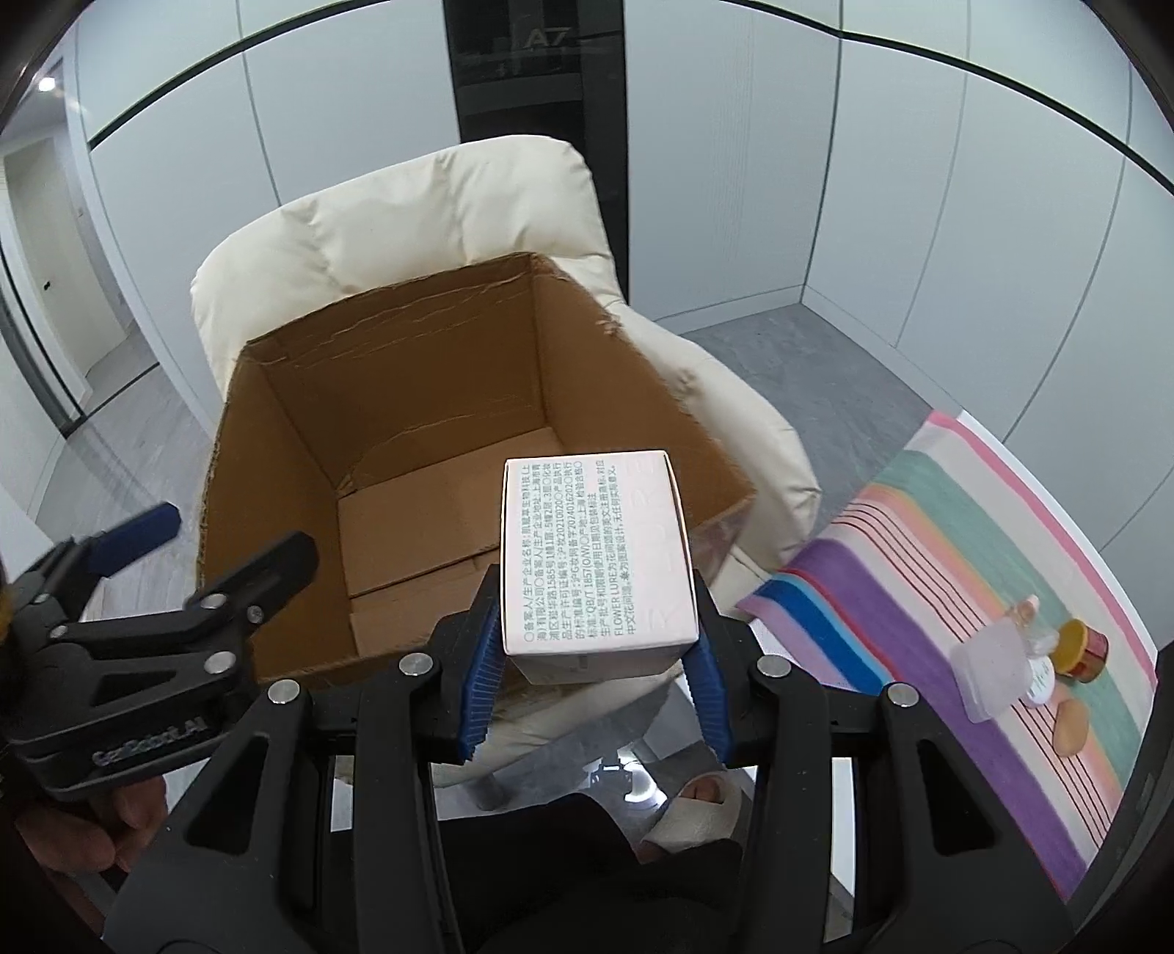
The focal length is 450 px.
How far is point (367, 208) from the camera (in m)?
0.418
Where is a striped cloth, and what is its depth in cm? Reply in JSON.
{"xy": [954, 558], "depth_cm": 33.2}
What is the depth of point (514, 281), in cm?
37.6
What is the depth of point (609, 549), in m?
0.100
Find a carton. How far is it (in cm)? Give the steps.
Pixel: (596, 558)
Edges: (501, 573), (691, 562)
Size in the image = sqrt((691 - 501)^2 + (573 - 562)^2) = 190 px
True size: about 4.3 cm
Depth = focal length * true size / size in the image = 450 * 4.3 / 190 = 10.2 cm
